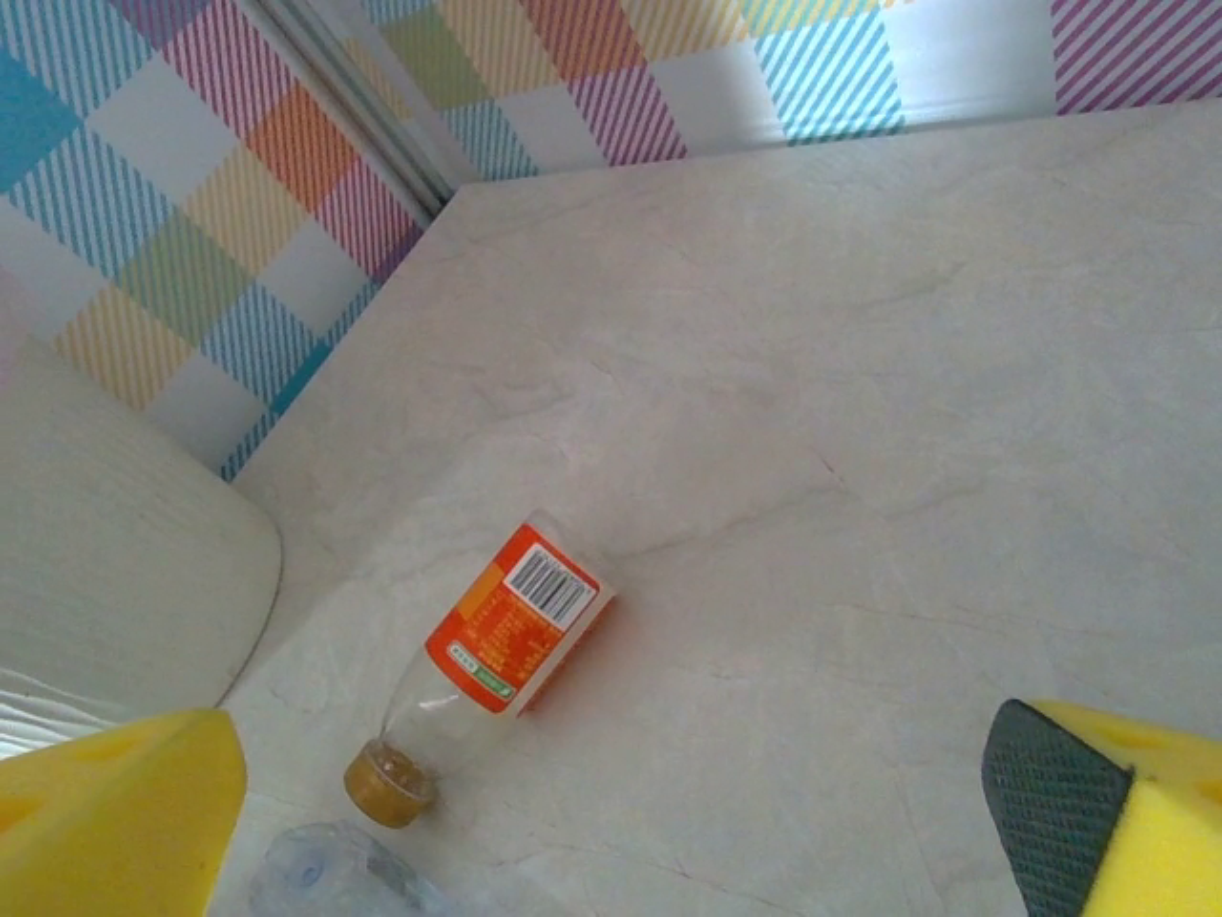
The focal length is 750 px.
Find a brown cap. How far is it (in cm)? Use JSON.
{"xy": [388, 788], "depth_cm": 34.3}
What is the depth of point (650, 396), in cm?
45.9
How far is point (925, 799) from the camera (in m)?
0.27
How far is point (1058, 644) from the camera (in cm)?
27.5
